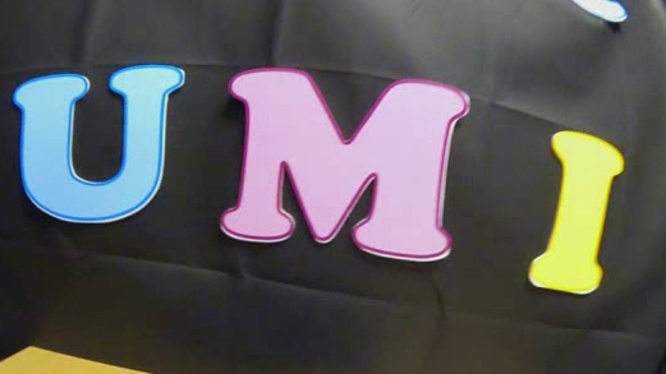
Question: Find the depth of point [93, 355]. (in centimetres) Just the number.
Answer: 62.3

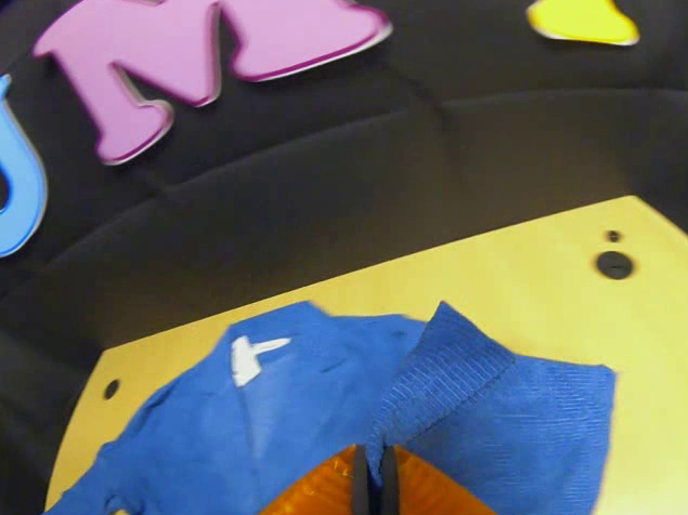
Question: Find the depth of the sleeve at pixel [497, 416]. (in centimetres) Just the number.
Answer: 20.0

